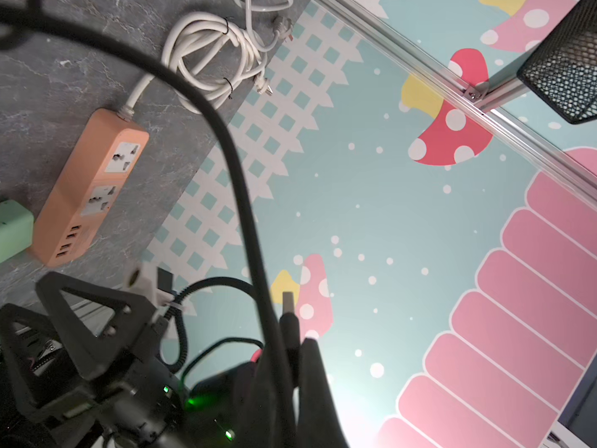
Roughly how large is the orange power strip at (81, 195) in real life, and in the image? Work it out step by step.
Real size ≈ 15.6 cm
Edges: (44, 263), (124, 120)
Size in the image = √((124 − 44)² + (263 − 120)²) = 164 px
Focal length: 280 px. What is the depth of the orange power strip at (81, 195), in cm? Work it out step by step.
Distance = focal length × real size ÷ size in the image = 280 × 15.6 ÷ 164 = 26.6 cm
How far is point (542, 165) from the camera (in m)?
0.640
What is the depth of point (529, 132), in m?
0.620
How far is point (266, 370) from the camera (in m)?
0.077
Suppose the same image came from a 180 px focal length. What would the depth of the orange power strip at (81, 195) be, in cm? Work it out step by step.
Distance = focal length × real size ÷ size in the image = 180 × 15.6 ÷ 164 = 17.1 cm
